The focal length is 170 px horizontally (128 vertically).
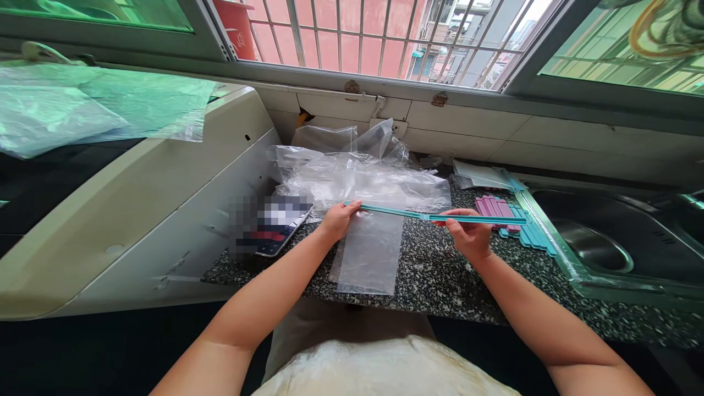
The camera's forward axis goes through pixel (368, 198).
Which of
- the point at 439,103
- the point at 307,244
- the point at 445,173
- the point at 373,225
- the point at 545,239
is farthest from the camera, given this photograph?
the point at 445,173

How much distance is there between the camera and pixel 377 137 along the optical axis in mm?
550

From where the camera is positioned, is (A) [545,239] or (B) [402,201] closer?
(B) [402,201]

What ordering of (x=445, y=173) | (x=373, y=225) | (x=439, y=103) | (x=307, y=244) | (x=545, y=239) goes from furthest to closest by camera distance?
(x=445, y=173), (x=439, y=103), (x=545, y=239), (x=373, y=225), (x=307, y=244)

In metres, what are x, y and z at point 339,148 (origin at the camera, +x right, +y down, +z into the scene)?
(-0.089, -0.204, 0.537)

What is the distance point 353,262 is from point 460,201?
0.356 metres

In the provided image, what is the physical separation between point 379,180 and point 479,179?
0.312 metres

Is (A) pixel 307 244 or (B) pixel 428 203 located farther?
(B) pixel 428 203

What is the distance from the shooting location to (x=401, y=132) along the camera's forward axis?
1.843 feet

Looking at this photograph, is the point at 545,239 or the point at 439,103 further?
the point at 439,103

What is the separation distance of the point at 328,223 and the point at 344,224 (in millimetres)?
29

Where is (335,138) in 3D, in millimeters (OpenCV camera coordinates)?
(-97, -234, 509)

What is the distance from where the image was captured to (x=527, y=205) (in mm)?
483

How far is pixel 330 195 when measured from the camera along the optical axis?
0.416 meters

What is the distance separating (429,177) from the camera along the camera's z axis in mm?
431

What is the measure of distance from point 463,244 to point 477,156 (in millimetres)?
532

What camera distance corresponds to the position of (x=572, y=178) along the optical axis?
0.681 metres

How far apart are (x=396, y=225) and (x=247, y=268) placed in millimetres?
284

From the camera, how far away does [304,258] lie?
0.273 m

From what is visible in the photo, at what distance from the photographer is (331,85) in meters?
0.473

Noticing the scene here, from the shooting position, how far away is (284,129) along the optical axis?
1.942 ft

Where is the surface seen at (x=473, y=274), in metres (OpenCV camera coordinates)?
(0.200, 0.194, 0.331)

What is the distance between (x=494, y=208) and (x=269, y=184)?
2.082 feet
